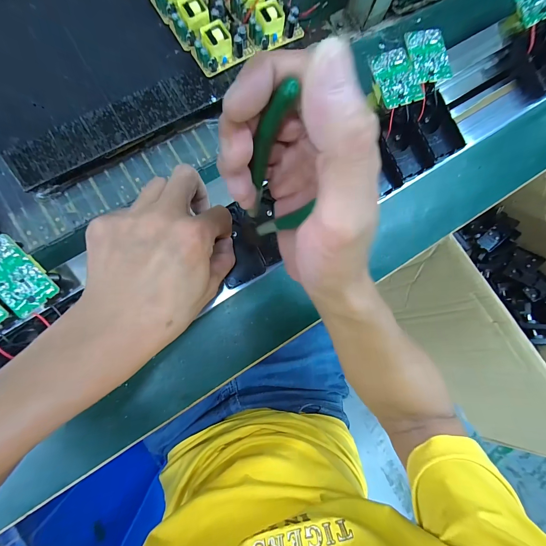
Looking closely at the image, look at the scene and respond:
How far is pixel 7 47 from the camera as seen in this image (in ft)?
0.875

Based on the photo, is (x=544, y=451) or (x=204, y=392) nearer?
(x=204, y=392)

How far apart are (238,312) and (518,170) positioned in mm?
447

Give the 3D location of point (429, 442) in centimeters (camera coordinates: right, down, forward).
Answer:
(14.4, 15.5, 23.4)

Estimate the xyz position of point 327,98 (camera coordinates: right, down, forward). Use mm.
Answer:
(18, -59, 87)

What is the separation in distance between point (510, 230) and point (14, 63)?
100.2 cm

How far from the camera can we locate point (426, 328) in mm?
524

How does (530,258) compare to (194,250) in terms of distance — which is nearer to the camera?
(194,250)

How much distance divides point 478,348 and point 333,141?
0.532m

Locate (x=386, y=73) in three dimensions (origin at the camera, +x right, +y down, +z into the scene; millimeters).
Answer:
(114, -202, 259)

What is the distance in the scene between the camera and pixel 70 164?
26.5 cm

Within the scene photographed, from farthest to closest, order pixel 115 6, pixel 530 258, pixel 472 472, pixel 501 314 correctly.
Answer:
pixel 530 258
pixel 501 314
pixel 115 6
pixel 472 472

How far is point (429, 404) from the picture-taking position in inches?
9.82

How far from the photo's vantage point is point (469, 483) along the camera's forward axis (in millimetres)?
204

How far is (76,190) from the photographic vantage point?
0.299 metres

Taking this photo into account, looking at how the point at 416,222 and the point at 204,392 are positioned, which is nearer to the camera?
the point at 204,392

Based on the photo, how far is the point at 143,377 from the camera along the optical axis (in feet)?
1.008

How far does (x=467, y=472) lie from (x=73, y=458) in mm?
417

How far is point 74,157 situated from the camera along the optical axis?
10.51 inches

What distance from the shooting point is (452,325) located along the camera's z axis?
47.6cm

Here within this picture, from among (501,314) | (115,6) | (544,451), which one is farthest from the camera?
(544,451)

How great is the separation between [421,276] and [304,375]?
27.9cm

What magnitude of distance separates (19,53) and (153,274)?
31.5cm
